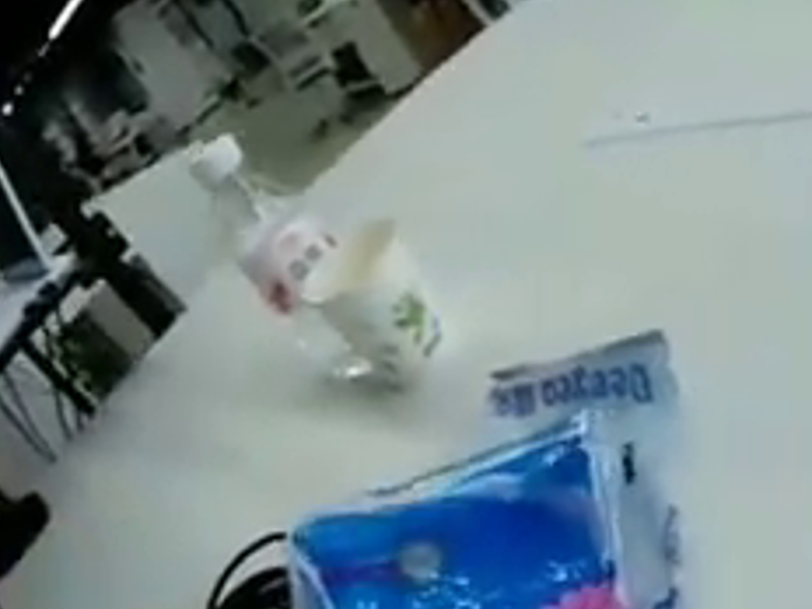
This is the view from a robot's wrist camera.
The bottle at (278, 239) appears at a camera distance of 0.427 meters.
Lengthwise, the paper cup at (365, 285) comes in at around 0.088 meters.
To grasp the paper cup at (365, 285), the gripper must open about 0.060 meters.
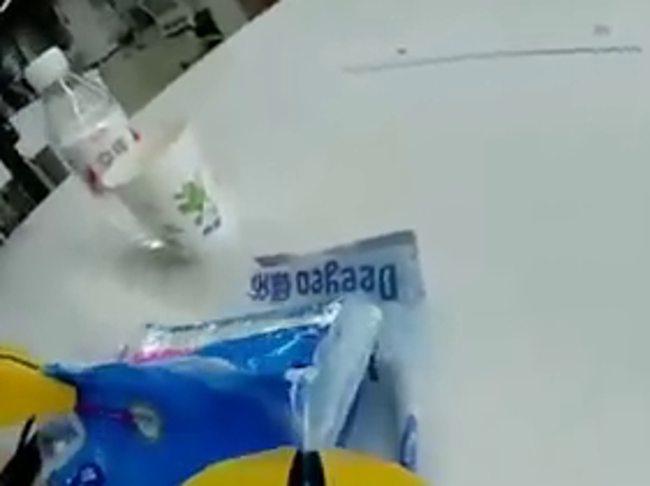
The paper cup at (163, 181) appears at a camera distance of 0.302 meters.
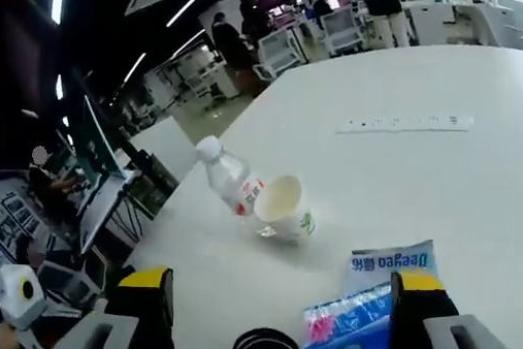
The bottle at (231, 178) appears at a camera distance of 0.270 meters.
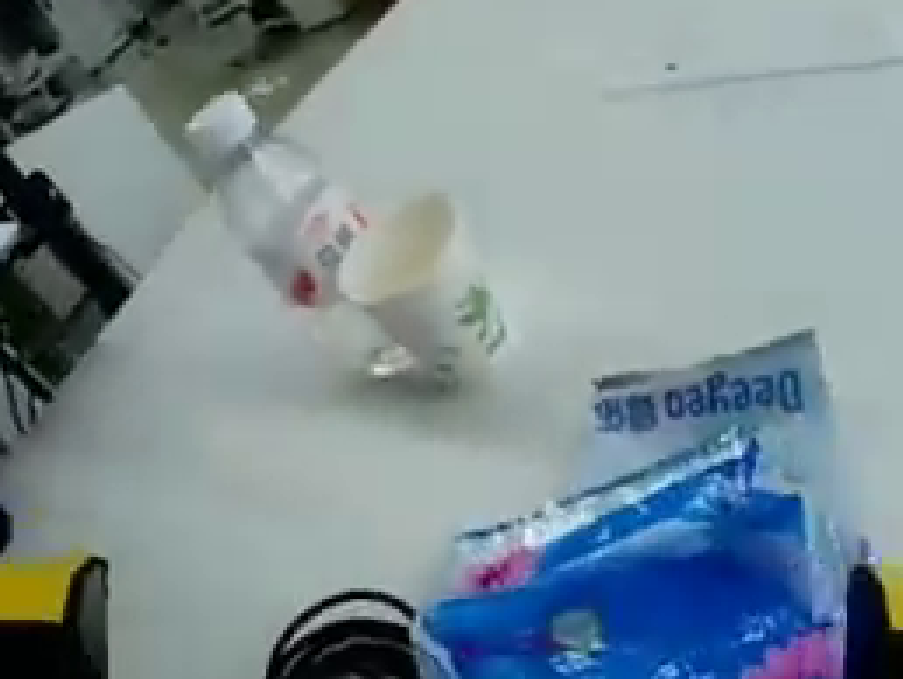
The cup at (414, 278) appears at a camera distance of 0.336 meters.
